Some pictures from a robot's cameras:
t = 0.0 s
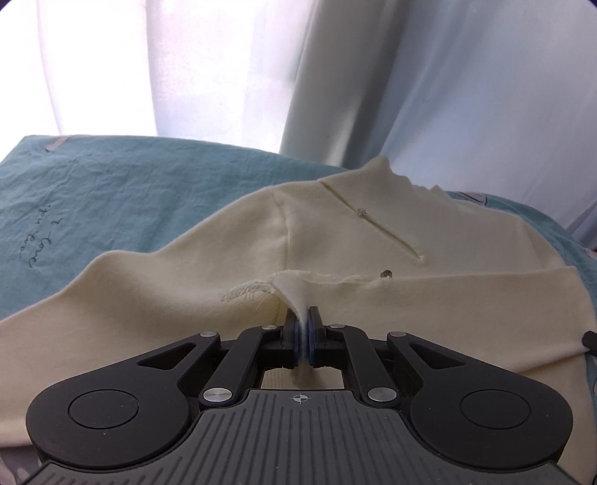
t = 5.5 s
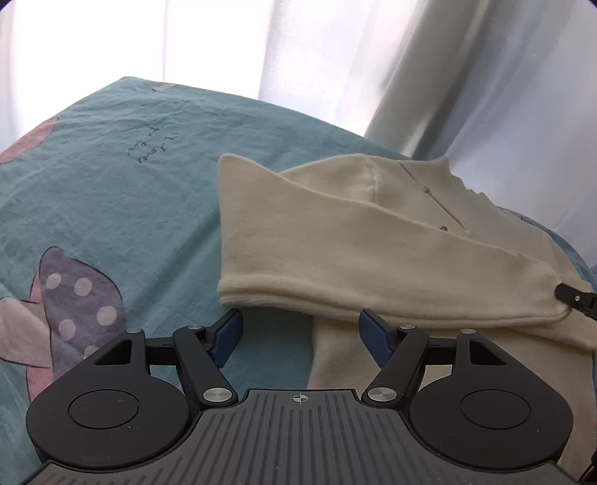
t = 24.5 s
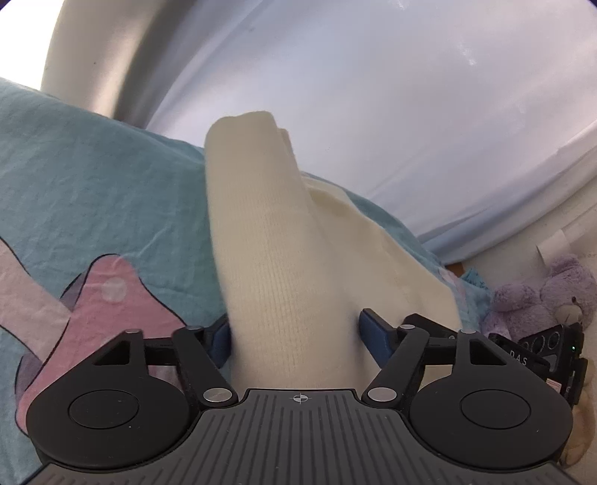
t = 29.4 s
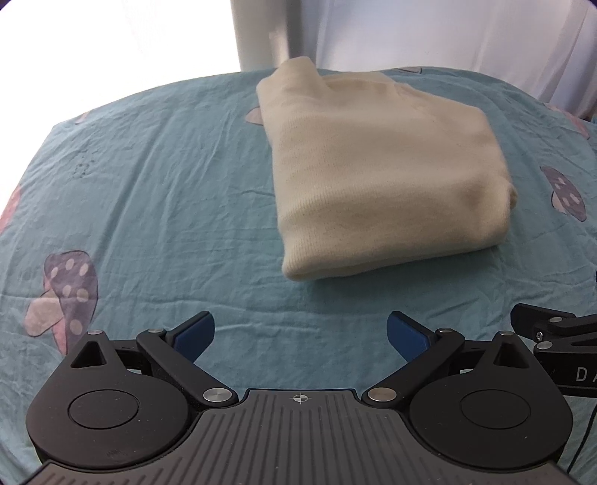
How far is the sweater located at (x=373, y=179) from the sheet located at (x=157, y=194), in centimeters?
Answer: 21.7 cm
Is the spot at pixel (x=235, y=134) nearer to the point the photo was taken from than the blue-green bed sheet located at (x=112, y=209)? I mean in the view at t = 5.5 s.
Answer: no
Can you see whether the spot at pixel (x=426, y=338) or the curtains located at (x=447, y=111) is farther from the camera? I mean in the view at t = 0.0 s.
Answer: the curtains located at (x=447, y=111)
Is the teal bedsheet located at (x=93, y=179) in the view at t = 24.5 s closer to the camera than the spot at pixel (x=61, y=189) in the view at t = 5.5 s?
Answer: yes
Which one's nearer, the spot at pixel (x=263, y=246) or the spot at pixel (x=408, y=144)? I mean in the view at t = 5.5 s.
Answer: the spot at pixel (x=263, y=246)
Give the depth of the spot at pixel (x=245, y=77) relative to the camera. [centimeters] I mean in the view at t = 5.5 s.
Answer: 38.4 cm
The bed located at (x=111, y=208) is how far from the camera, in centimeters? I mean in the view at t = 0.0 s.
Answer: 21.9 cm
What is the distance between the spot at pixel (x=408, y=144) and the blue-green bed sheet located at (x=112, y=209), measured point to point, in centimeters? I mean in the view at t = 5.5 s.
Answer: 41.7 cm
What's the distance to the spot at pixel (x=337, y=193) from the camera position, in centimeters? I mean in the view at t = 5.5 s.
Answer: 25.6 cm
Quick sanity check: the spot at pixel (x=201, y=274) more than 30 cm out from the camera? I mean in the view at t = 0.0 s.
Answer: no
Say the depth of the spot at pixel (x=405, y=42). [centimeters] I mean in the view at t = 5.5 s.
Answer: 28.0 cm
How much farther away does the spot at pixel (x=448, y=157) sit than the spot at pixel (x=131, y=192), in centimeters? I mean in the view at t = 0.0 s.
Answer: 14.1 cm
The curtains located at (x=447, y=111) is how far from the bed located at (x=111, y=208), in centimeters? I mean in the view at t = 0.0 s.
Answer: 42.0 cm
